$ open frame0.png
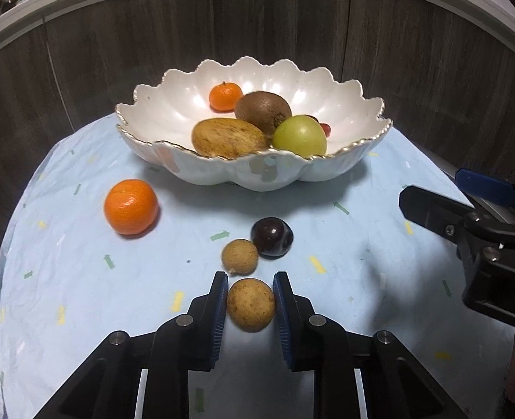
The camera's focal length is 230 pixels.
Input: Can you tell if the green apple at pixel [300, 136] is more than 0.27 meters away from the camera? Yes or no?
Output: No.
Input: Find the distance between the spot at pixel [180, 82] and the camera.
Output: 0.269 meters.
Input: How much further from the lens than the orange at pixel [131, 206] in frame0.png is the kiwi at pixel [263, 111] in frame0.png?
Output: 0.060 meters.
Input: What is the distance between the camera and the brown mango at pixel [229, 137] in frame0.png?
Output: 0.185 meters.
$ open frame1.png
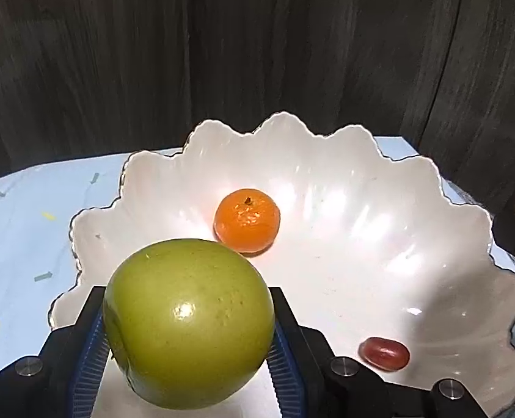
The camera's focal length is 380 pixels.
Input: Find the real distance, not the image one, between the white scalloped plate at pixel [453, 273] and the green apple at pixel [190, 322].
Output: 0.233 meters.
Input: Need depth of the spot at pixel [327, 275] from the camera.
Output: 0.270 meters.
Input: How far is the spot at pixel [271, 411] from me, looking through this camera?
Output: 0.195 meters.
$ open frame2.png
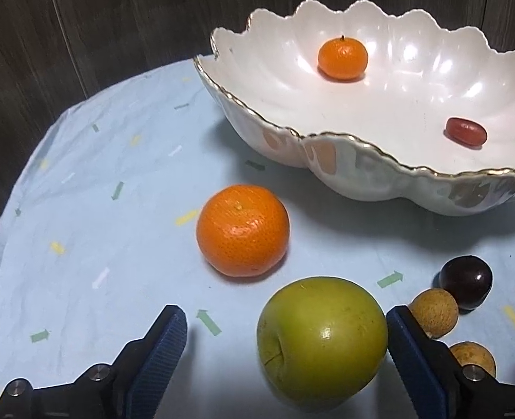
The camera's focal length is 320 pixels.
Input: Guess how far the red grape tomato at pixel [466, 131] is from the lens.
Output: 0.186 meters.
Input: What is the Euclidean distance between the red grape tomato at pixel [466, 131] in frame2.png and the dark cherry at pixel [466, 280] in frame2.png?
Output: 0.129 meters.
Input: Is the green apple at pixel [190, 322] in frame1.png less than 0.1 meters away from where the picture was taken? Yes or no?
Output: Yes.
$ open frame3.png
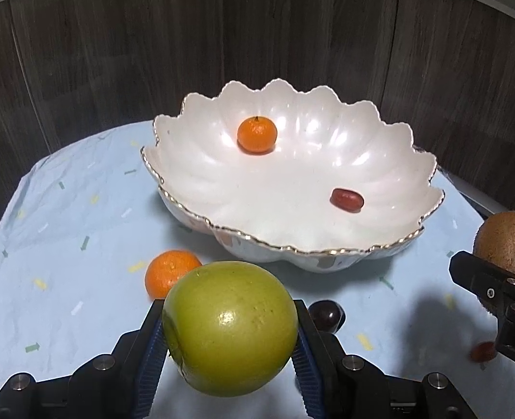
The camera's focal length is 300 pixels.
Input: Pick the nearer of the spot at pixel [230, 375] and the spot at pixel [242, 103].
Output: The spot at pixel [230, 375].
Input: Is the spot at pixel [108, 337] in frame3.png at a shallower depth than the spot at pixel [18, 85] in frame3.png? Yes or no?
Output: Yes.
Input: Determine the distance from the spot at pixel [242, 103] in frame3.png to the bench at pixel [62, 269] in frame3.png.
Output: 0.280 meters.
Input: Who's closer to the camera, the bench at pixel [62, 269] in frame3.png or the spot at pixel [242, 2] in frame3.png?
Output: The bench at pixel [62, 269] in frame3.png.
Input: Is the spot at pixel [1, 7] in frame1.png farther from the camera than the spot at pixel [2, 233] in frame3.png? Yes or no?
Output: Yes.
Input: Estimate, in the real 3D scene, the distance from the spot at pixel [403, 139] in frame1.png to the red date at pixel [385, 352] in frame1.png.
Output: 0.270 meters.
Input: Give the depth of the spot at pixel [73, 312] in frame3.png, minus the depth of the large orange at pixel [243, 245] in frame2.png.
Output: 0.055 meters.
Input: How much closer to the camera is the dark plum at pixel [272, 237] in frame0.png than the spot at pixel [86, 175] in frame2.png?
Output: 0.086 meters.
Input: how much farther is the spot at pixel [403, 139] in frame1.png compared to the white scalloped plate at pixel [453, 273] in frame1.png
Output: 0.159 meters.
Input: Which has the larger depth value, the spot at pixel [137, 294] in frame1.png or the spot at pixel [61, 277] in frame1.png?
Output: The spot at pixel [61, 277] in frame1.png.
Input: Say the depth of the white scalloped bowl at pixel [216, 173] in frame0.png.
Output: 0.143 meters.
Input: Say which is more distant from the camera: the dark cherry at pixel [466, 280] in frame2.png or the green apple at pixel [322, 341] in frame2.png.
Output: The dark cherry.
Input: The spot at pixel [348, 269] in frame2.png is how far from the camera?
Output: 0.148 meters.
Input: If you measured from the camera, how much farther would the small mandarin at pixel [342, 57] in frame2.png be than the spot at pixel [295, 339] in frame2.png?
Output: 0.162 meters.
